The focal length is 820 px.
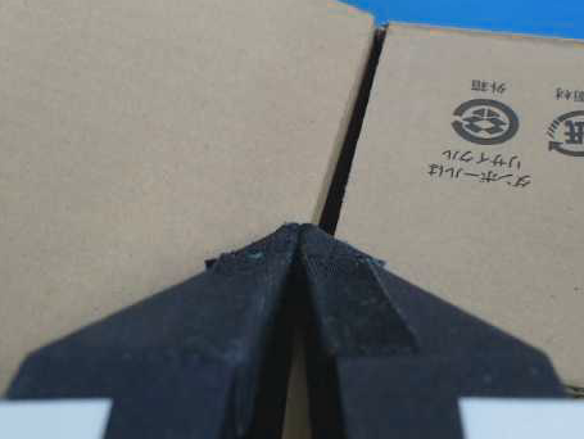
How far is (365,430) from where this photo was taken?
0.069m

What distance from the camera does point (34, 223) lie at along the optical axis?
155 millimetres

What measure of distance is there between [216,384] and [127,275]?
8.5 cm

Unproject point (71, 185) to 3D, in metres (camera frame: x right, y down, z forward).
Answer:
(-0.043, -0.007, 0.158)

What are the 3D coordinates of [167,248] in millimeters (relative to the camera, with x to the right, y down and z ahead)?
(-24, 6, 157)

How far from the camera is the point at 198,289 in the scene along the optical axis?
10.5 cm

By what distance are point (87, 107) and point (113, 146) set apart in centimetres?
1.0

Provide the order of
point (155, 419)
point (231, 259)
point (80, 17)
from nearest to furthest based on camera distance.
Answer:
point (155, 419) → point (231, 259) → point (80, 17)

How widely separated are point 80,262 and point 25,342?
0.059 feet

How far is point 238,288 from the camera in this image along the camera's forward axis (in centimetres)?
10.6

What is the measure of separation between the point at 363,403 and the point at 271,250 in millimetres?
61

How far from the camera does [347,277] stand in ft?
0.372

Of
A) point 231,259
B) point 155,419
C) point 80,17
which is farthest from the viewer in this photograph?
point 80,17

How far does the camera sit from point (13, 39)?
0.543 ft

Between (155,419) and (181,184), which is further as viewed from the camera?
(181,184)

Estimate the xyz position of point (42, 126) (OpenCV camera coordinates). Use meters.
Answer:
(-0.049, -0.018, 0.161)

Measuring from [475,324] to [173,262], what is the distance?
80mm

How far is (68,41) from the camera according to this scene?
0.168 m

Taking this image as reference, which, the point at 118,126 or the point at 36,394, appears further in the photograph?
the point at 118,126

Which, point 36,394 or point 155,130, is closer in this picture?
point 36,394

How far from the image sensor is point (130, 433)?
68 mm

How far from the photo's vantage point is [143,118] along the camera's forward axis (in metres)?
0.165

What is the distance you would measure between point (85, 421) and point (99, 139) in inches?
3.97
